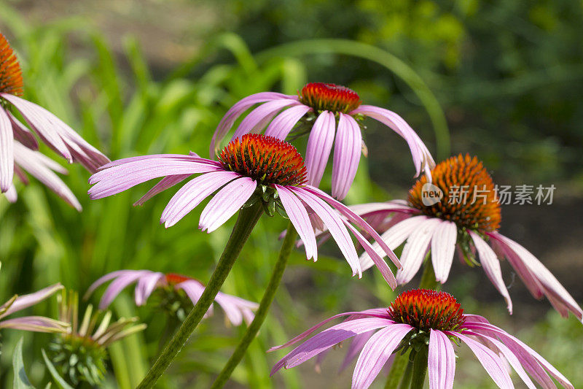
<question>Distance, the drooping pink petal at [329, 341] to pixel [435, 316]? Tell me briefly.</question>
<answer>That's roughly 3.7 centimeters.</answer>
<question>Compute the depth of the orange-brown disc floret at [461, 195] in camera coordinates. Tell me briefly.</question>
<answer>39.1 centimeters, roughly.</answer>
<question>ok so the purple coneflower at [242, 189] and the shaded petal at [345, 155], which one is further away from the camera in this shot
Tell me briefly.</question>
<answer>The shaded petal is the more distant one.</answer>
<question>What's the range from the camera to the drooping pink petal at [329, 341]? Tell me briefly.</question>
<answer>28.1 centimeters or so.</answer>
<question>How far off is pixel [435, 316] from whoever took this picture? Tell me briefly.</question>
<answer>29.6 centimeters.</answer>
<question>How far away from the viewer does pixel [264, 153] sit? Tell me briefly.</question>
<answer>I'd say 30.2 centimeters.</answer>
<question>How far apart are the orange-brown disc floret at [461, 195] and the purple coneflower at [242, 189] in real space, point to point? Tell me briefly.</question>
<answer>The distance is about 13.6 centimeters.</answer>
